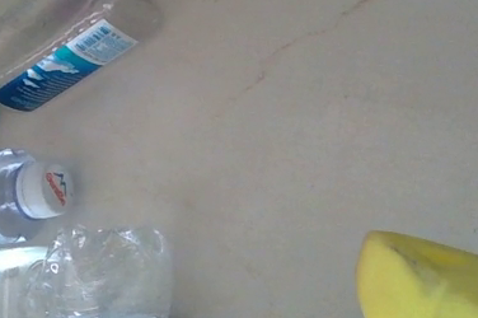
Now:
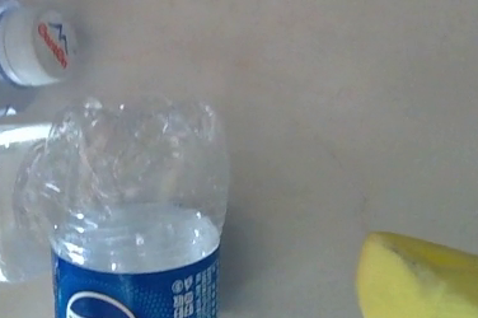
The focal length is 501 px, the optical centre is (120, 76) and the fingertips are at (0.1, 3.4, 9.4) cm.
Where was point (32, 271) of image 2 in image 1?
out of view
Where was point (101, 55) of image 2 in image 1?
[90, 197]
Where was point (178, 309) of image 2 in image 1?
out of view
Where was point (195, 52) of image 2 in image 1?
[154, 194]
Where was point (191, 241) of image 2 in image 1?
out of view
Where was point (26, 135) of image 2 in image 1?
[31, 254]
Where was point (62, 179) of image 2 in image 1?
[54, 279]
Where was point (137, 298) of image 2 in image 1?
out of view
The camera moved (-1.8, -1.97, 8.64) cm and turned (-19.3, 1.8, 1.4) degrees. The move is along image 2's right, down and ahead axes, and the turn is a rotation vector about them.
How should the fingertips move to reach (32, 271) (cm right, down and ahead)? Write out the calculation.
Same point in image 1: out of view, so can't triangulate
Estimated depth ≈ 17.4 cm
Right of the camera = (x - centre x) × depth / focal length = (32 - 120) × 17.4 / 501 = -3.1 cm
Down from the camera = (y - centre y) × depth / focal length = (271 - 76) × 17.4 / 501 = 6.8 cm
From the fingertips = (right, down, depth) - fingertips = (-3.1, 6.8, 17.4) - (0.1, 3.4, 9.4) = (-3.2, 3.4, 8.0) cm
Between the fingers? no
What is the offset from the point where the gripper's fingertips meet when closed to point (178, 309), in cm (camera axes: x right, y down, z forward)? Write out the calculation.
Same point in image 1: out of view, so can't triangulate
Estimated depth ≈ 14.6 cm
Right of the camera = (x - centre x) × depth / focal length = (178 - 120) × 14.6 / 501 = 1.7 cm
Down from the camera = (y - centre y) × depth / focal length = (309 - 76) × 14.6 / 501 = 6.8 cm
From the fingertips = (right, down, depth) - fingertips = (1.7, 6.8, 14.6) - (0.1, 3.4, 9.4) = (1.6, 3.4, 5.2) cm
Between the fingers? no
